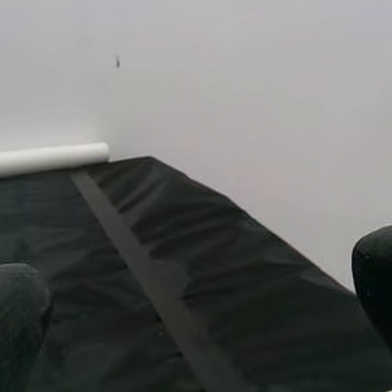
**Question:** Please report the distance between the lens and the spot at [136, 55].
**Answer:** 63.9cm

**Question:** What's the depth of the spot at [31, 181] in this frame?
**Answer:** 59.8cm

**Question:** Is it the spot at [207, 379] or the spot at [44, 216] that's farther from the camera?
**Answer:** The spot at [44, 216]

